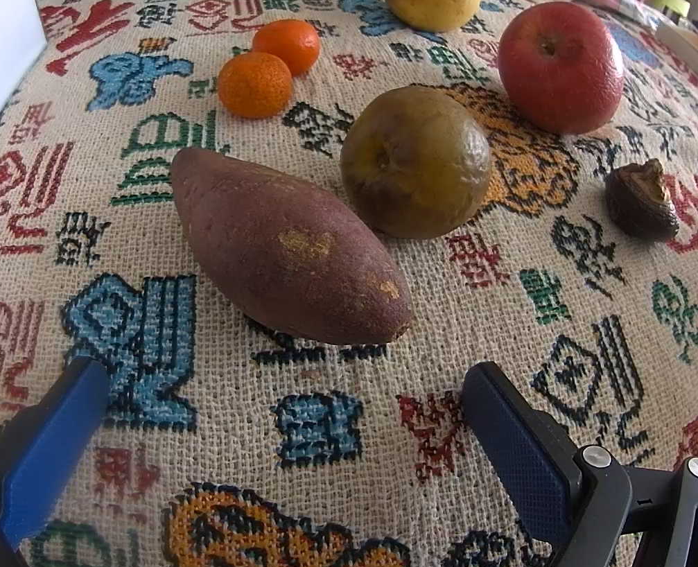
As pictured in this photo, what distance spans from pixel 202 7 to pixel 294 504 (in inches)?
11.37

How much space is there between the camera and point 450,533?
9.9 cm

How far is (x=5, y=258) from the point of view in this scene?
119 millimetres

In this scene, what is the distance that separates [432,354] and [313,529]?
0.060m

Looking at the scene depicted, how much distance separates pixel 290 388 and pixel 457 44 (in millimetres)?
231

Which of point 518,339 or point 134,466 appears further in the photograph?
point 518,339

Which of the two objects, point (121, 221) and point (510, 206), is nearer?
point (121, 221)

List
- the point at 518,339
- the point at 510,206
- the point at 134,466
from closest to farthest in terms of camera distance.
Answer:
the point at 134,466 → the point at 518,339 → the point at 510,206

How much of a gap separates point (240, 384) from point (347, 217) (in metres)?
0.054

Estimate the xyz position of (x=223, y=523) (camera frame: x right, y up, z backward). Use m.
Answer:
(-0.029, -0.062, -0.093)

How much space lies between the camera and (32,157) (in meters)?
0.145

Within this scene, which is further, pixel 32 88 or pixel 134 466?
pixel 32 88

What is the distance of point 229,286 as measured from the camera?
0.105m

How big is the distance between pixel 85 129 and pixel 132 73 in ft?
0.156

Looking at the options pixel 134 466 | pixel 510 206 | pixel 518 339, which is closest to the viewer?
pixel 134 466

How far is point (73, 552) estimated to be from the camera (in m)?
0.079

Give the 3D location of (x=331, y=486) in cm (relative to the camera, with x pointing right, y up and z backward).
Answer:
(-0.3, -5.3, -10.2)

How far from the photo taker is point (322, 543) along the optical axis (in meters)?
0.094

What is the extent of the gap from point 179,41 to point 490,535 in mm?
267

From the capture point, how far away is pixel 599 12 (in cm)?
36.2

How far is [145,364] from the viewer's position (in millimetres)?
111

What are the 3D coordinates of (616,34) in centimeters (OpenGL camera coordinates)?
(29.4, 24.4, -32.7)

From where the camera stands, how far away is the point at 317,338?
0.338 ft
